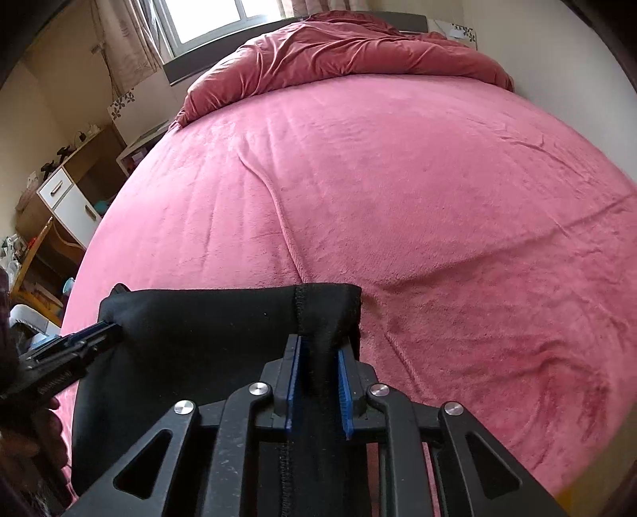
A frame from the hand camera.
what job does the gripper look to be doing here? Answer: It seems to be handling or folding a black cloth item on a bed.
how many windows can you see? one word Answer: One
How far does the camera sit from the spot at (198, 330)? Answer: ~14.8 centimeters
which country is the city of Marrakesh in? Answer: Morocco
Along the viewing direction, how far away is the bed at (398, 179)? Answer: ~28.9 centimeters
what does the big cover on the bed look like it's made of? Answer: soft, plush fabric
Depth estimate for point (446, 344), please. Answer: ~17.1 centimeters
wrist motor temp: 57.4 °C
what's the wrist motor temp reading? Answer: 57.4 °C
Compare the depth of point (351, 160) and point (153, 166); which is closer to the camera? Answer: point (351, 160)
